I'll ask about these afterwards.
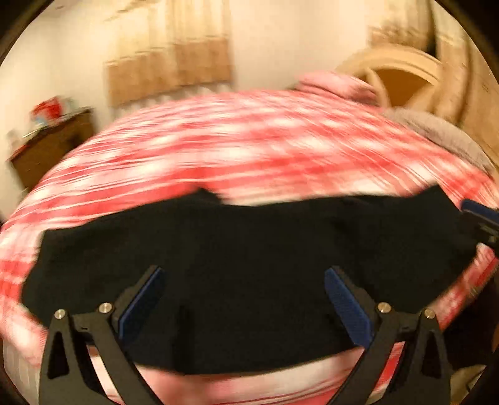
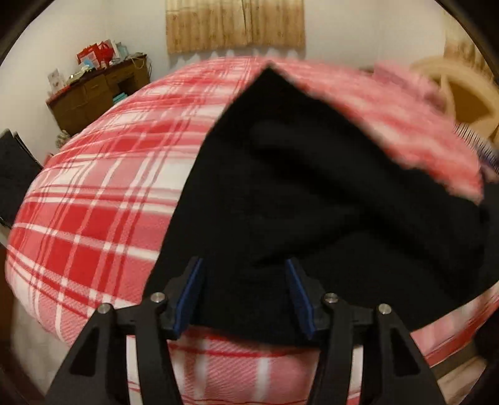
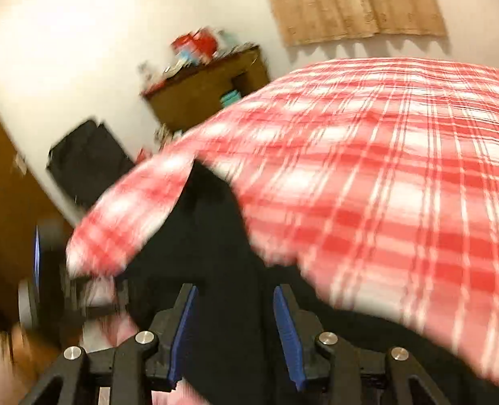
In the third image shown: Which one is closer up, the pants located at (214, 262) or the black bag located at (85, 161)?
I'd say the pants.
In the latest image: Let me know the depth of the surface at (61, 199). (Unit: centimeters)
It's about 163.6 cm away.
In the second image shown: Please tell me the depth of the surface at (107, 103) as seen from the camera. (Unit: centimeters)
About 115.7 cm.
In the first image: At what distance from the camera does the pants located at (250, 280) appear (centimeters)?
Looks like 14.4 cm.
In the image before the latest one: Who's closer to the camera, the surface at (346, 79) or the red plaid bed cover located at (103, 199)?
I'd say the red plaid bed cover located at (103, 199).
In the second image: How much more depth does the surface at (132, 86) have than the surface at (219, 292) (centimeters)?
Around 141.1 cm deeper.
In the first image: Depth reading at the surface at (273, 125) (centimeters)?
I'd estimate 45.6 cm.
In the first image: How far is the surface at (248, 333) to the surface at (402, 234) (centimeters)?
The distance is about 18.4 cm.
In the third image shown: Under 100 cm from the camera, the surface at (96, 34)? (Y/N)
N
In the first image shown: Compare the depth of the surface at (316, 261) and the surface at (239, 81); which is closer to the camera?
That's the surface at (316, 261).
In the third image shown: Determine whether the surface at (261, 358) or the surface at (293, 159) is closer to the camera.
Should be the surface at (261, 358).
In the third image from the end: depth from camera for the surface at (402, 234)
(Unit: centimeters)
15.4 cm.
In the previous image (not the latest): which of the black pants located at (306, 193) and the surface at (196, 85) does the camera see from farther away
It would be the surface at (196, 85).
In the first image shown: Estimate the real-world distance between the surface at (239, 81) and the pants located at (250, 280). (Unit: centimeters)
About 235.3 cm apart.
